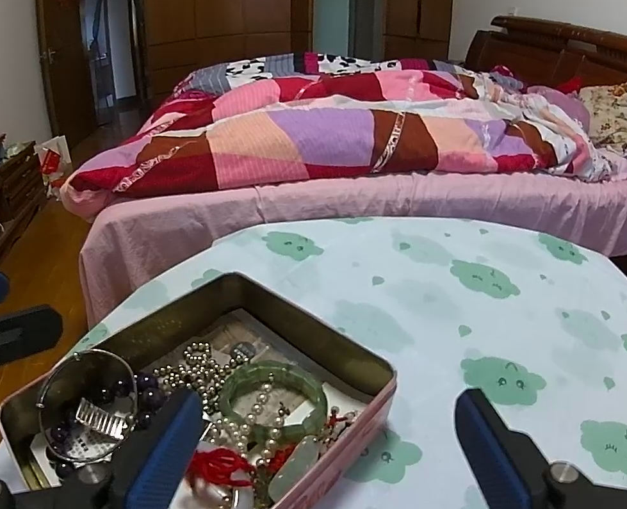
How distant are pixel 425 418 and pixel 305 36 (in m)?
3.101

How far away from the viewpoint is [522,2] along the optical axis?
201.7 cm

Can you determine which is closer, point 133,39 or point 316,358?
point 316,358

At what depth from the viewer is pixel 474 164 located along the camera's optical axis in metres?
0.977

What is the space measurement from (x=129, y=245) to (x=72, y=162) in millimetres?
2552

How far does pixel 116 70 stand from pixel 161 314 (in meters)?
4.890

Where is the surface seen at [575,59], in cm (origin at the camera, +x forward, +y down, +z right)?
(153.6, -106.6, 135.1)

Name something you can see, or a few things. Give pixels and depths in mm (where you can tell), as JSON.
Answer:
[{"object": "metal bead chain", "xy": [196, 372]}, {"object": "silver bangle", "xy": [80, 372]}, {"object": "patchwork quilt", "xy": [337, 135], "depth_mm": 902}, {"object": "pink metal tin", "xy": [366, 417], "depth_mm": 182}, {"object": "green jade bangle", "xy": [272, 398]}]

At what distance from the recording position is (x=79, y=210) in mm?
826

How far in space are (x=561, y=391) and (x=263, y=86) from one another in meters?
1.108

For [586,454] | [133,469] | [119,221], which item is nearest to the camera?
[133,469]

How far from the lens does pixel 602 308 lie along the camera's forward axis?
11.72 inches

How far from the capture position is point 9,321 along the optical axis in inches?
4.39

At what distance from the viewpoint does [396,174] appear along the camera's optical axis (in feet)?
3.086

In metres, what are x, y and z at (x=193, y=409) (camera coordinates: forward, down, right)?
(0.102, 0.043, -0.034)

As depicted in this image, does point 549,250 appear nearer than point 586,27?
Yes

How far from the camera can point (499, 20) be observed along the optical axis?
2.143m

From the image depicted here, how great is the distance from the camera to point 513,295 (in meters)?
0.321
